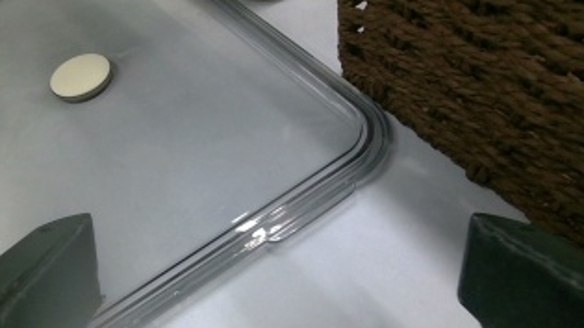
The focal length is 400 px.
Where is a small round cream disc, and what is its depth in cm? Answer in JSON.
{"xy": [80, 80], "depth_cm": 22.3}
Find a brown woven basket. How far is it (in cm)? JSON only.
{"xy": [495, 60], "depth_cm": 12.4}
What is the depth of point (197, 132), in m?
0.194
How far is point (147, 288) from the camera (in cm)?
15.4
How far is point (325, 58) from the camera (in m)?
0.208
